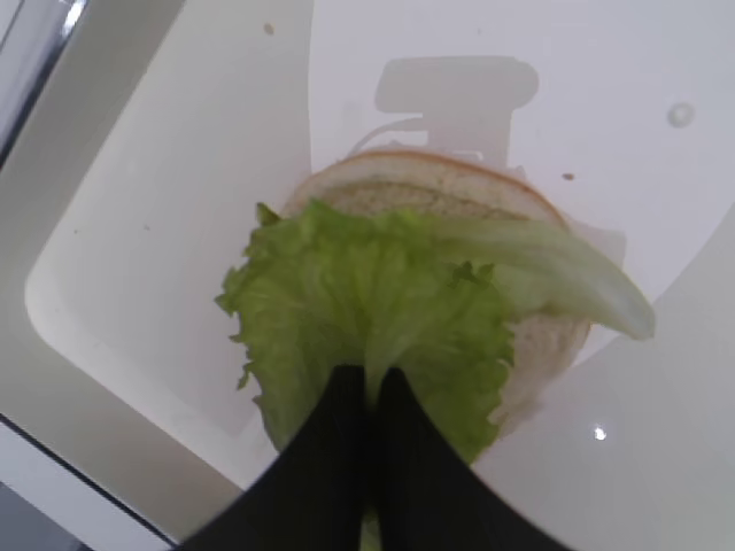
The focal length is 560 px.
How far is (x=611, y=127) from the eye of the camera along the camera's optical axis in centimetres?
14.1

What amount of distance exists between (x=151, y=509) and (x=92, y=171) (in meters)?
0.104

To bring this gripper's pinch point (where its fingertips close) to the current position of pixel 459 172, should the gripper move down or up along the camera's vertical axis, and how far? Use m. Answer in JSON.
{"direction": "up", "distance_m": 0.054}

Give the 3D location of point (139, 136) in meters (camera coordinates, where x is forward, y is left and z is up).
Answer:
(0.161, 0.066, 0.035)

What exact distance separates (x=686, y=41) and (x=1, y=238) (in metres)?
0.187

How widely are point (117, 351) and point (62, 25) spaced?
10.0 cm

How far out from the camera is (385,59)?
0.145 meters

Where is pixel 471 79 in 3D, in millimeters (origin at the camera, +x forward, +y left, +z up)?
(143, -26, 45)

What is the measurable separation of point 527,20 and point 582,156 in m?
0.036

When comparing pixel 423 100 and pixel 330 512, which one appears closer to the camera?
pixel 330 512

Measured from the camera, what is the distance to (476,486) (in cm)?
7.5

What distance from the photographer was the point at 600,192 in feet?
0.479

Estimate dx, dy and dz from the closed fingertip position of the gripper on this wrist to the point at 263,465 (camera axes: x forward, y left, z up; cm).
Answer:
(6.8, 3.5, -3.6)

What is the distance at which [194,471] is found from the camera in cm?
18.7

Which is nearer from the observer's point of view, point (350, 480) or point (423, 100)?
point (350, 480)

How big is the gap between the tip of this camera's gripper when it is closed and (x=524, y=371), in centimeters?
4.9

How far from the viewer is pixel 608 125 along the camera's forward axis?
0.141 metres

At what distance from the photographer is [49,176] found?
157mm

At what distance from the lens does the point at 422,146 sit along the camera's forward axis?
15.0cm

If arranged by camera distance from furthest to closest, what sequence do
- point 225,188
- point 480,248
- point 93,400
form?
point 93,400
point 225,188
point 480,248

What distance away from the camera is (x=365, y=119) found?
5.90 inches

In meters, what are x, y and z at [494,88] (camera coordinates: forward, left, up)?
(0.143, -0.031, 0.043)

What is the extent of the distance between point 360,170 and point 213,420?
0.328 feet

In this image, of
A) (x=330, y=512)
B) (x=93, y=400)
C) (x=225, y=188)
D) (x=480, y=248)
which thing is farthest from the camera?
(x=93, y=400)

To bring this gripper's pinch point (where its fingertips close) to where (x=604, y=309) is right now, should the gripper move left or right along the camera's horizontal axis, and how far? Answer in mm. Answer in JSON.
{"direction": "right", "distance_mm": 62}

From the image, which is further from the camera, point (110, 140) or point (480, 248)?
point (110, 140)

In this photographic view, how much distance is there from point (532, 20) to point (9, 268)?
0.165 meters
